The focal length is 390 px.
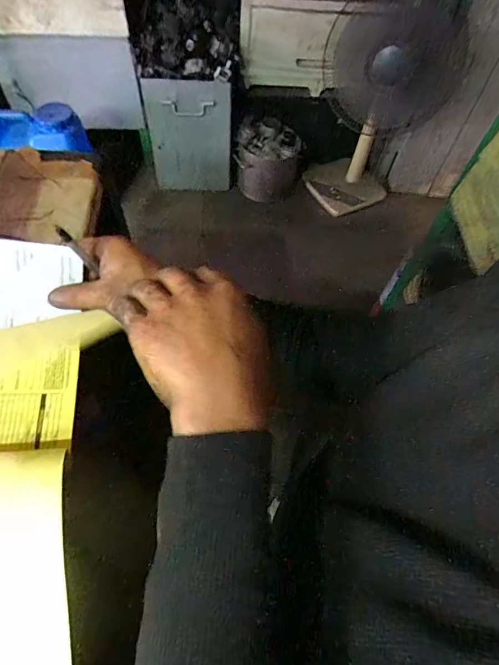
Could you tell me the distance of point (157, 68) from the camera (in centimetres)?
136.6

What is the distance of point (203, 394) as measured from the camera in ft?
0.792

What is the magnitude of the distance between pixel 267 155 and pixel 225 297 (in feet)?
4.863

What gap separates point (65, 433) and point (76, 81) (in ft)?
5.129

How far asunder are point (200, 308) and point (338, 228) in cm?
165.7

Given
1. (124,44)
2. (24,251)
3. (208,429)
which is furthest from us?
(124,44)

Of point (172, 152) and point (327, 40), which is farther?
point (172, 152)

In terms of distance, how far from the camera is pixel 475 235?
63.4 centimetres

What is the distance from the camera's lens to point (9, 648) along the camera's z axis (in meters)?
0.260

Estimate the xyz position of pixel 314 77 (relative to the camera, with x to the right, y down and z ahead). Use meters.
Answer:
(0.242, -0.958, 1.497)

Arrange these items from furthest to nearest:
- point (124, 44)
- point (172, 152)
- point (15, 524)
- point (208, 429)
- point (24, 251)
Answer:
point (172, 152) → point (124, 44) → point (24, 251) → point (15, 524) → point (208, 429)

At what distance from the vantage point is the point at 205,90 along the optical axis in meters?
1.338

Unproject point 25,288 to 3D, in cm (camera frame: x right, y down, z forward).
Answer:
(-21.1, -4.1, 37.2)

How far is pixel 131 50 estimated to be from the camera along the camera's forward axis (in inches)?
52.31

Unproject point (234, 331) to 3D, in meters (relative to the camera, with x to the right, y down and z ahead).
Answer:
(-0.010, -0.001, 0.268)

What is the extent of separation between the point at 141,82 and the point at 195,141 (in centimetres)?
25.7

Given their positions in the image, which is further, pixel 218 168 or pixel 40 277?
pixel 218 168

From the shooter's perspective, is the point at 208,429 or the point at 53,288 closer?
the point at 208,429

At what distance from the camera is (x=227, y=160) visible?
158.3 cm

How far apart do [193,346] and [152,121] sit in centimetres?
151.7

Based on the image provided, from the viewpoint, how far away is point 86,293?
36.8 centimetres

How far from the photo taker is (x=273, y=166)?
1.618 meters

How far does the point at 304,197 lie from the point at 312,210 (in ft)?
0.280
